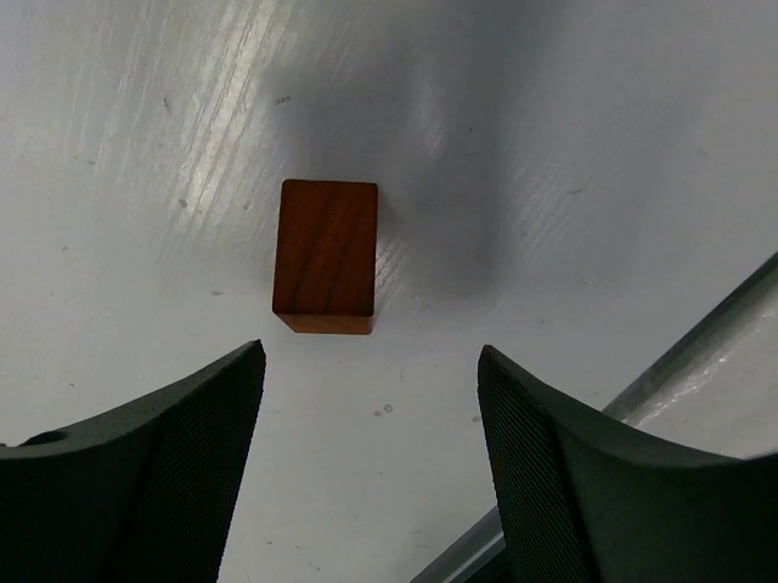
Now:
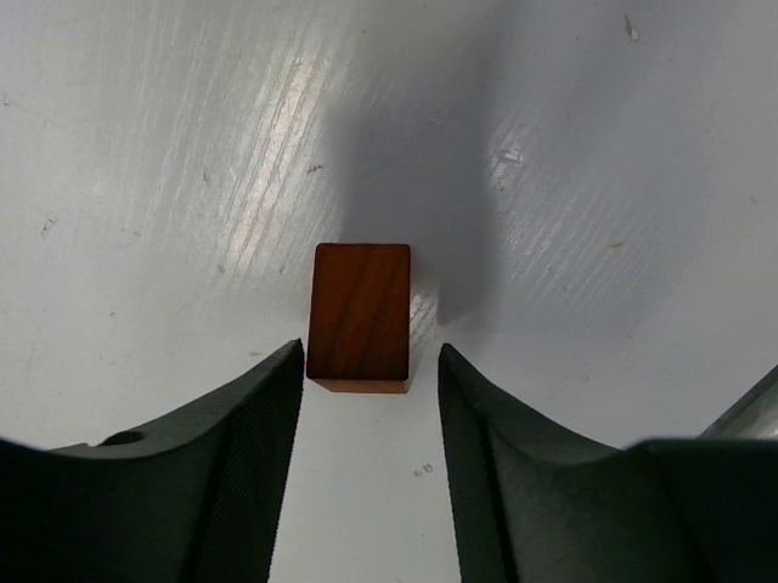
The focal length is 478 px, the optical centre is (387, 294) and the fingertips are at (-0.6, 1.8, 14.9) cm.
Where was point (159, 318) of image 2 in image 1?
[117, 254]
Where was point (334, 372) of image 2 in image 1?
[301, 307]
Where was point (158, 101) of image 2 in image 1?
[113, 15]
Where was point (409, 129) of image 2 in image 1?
[380, 62]
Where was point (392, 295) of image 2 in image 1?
[359, 233]
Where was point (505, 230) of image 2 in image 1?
[471, 172]
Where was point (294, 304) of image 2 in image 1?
[259, 241]
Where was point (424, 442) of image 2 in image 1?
[385, 382]
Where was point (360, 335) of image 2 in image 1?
[327, 271]
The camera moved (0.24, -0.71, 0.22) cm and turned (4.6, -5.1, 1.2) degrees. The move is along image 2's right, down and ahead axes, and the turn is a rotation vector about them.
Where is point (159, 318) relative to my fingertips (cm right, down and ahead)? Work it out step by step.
Same point in image 1: (117, 254)
Lens distortion: small
Corrected for the turn = (117, 254) rotated by (-4.6, 5.1, -1.2) degrees = (171, 298)
Disparity in y = 298 − 318 = -20 px
Pixels from centre = 298 − 294 = 4 px
Depth = (focal length × move down − pixels from centre × move ahead) / disparity = (478 × (-0.71) − 4 × 0.22) / (-20) = (-339.38 − 0.88) / (-20) = -340.26 / (-20) = 17.0 cm
Right of the camera = (x − centre x) × depth / focal length = (159 − 387) × 17.0 / 478 = -8.1 cm
Down from the camera = (y − centre y) × depth / focal length = (318 − 294) × 17.0 / 478 = 0.9 cm
From the fingertips = (right, down, depth) − fingertips = (-8.1, 0.9, 17.0) − (-0.6, 1.8, 14.9) = (-7.5, -0.9, 2.1) cm
If I closed now, would that point be between the fingertips? no
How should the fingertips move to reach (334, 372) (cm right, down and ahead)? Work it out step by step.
Same point in image 1: (301, 307)
Lens distortion: small
Corrected for the turn = (301, 307) rotated by (-4.6, 5.1, -1.2) degrees = (345, 347)
Disparity in y = 347 − 372 = -25 px
Pixels from centre = 347 − 294 = 53 px
Depth = (focal length × move down − pixels from centre × move ahead) / disparity = (478 × (-0.71) − 53 × 0.22) / (-25) = (-339.38 − 11.66) / (-25) = -351.04 / (-25) = 14.0 cm
Right of the camera = (x − centre x) × depth / focal length = (334 − 387) × 14.0 / 478 = -1.6 cm
Down from the camera = (y − centre y) × depth / focal length = (372 − 294) × 14.0 / 478 = 2.3 cm
From the fingertips = (right, down, depth) − fingertips = (-1.6, 2.3, 14.0) − (-0.6, 1.8, 14.9) = (-1.0, 0.5, -0.9) cm
If I closed now, would that point be between the fingertips? yes
